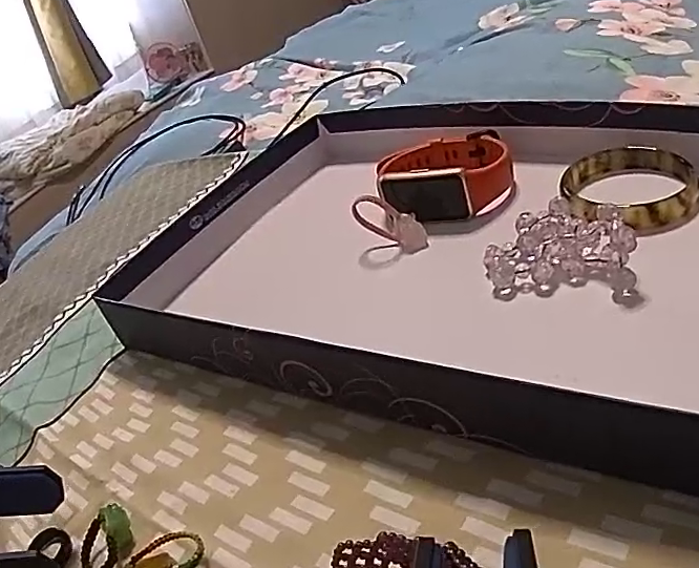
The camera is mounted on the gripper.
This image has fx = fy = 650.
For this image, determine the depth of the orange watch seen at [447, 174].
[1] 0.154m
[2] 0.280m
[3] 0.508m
2
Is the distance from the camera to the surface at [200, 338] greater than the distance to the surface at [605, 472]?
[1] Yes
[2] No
1
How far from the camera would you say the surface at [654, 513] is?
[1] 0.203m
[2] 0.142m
2
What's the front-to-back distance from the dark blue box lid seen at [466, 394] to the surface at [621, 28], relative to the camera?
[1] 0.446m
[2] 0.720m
1
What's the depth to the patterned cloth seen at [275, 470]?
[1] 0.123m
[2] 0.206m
2
